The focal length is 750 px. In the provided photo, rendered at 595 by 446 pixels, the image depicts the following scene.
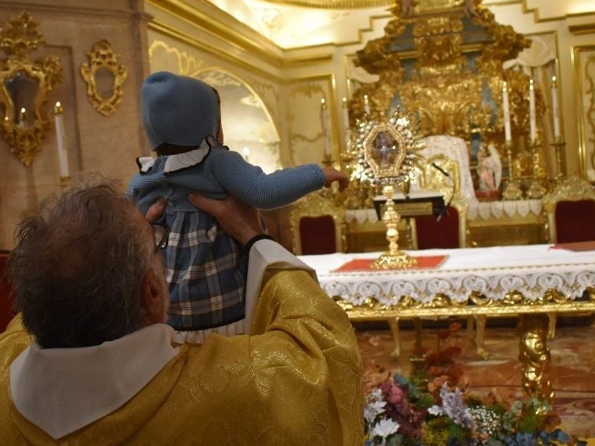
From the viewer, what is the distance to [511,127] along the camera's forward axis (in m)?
10.4

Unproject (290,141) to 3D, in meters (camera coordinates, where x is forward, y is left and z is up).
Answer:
(11.51, 0.11, 1.26)

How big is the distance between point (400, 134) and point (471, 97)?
22.4ft

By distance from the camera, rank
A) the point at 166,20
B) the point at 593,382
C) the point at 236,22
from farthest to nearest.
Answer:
the point at 236,22
the point at 166,20
the point at 593,382

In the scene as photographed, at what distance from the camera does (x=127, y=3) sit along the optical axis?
5409mm

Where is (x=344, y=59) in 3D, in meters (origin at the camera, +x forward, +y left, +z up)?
(11.28, -0.71, 2.47)

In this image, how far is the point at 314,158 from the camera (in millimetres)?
11468

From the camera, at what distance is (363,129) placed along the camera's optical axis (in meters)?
4.07

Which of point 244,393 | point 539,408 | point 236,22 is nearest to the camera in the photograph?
point 244,393

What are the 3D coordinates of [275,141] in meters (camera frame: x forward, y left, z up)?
(11.31, 0.34, 1.24)

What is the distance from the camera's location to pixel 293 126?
37.7 ft

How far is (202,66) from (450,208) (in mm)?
3069

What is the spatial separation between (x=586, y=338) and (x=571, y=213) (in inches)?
41.7

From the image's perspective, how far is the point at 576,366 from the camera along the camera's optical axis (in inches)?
205

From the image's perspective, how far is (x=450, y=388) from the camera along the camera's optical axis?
319cm

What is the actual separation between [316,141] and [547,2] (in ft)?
12.6

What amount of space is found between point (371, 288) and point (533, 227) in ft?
13.7

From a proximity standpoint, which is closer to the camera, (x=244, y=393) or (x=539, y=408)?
(x=244, y=393)

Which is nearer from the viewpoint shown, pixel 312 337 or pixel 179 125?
pixel 312 337

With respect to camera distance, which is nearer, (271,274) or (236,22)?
(271,274)

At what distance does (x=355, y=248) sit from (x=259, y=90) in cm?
367

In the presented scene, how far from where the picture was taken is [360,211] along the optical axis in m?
7.67

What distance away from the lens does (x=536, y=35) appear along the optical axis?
35.0 ft
